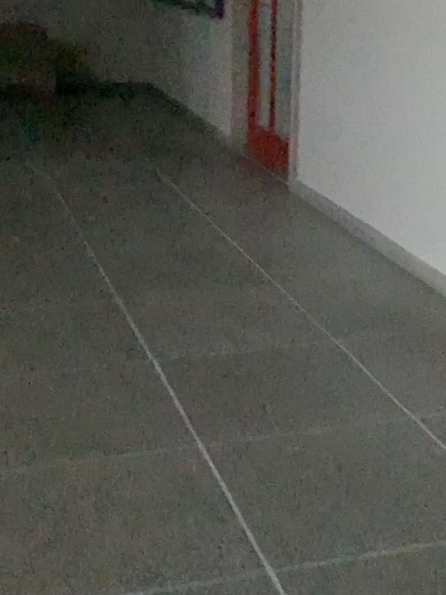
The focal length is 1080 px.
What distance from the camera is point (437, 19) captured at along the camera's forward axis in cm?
432

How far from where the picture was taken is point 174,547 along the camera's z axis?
104 inches

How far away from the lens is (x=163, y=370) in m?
3.67

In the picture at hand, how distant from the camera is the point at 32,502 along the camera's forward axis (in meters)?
2.85

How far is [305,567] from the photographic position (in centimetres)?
257

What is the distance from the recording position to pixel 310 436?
3221mm

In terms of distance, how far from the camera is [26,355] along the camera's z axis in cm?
379

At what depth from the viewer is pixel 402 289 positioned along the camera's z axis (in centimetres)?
456
